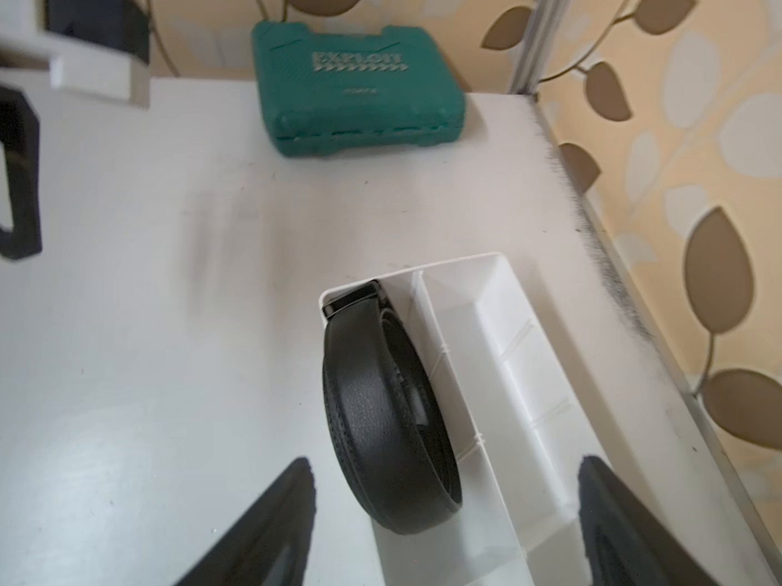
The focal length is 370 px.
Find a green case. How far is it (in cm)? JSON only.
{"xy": [344, 90], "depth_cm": 45.9}
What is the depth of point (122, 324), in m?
0.314
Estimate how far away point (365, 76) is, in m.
0.483
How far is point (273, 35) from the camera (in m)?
0.496
